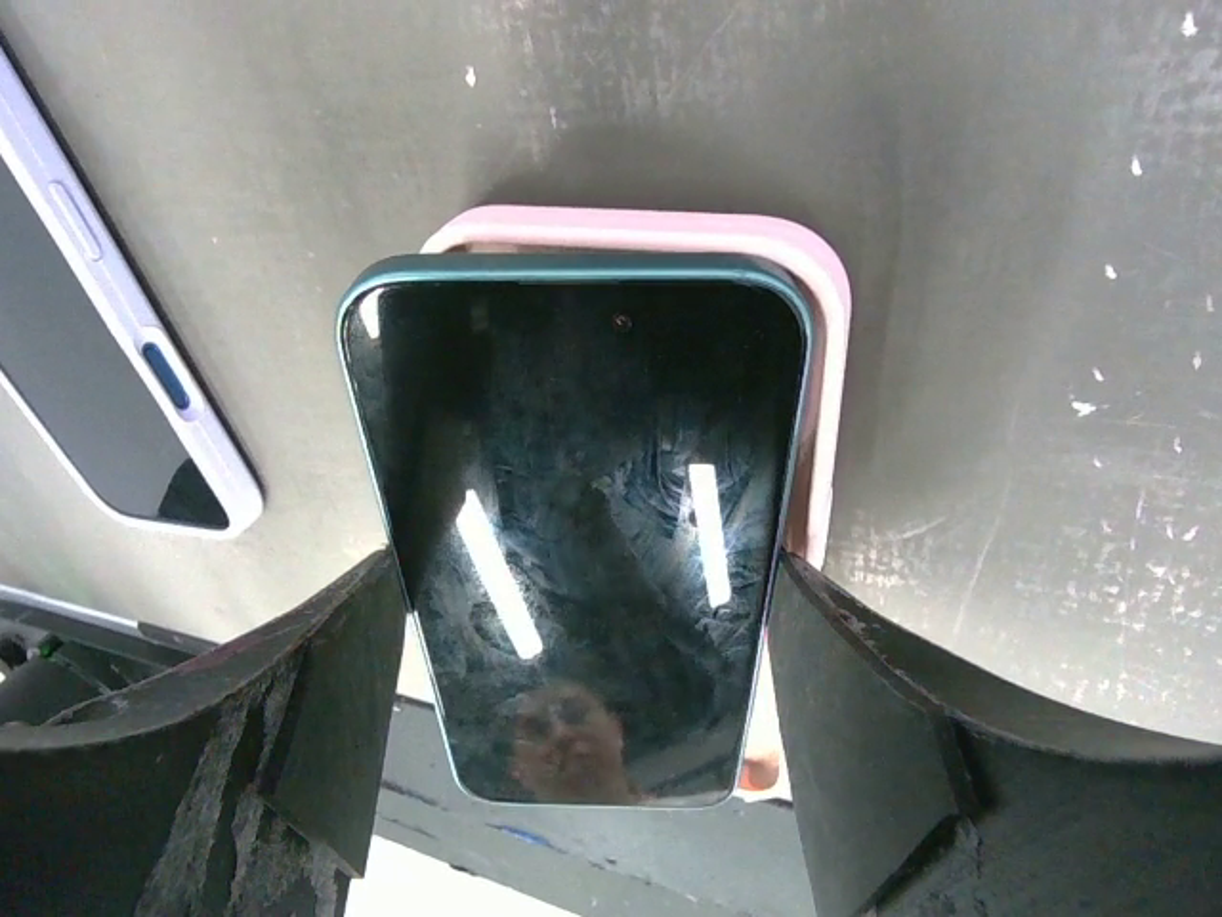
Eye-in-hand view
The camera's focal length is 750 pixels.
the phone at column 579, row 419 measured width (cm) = 7.0
